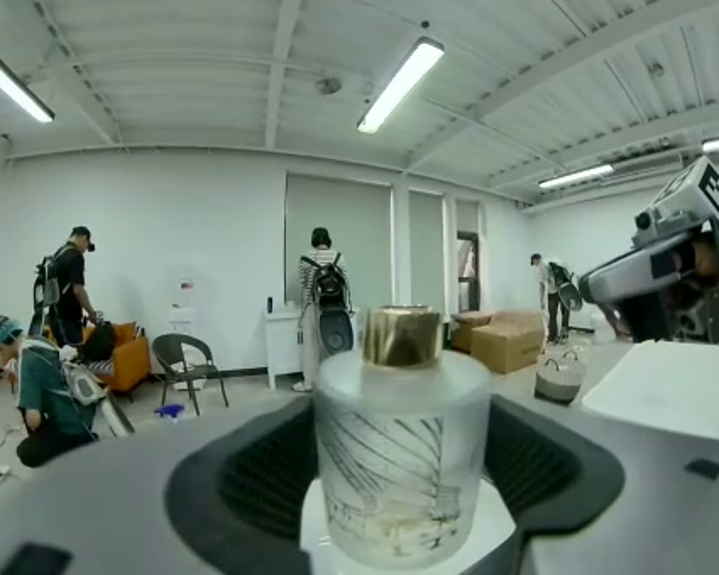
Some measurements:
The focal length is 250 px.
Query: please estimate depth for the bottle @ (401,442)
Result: Maybe 0.07 m.
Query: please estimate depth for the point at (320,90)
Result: Depth: 1.53 m.
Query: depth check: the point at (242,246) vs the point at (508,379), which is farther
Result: The point at (242,246) is farther.
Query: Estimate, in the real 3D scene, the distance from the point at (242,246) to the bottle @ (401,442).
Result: Around 3.08 m.
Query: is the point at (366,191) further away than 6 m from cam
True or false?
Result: false
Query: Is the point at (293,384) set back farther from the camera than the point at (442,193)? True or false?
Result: false
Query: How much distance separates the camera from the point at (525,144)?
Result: I'd estimate 2.26 m.
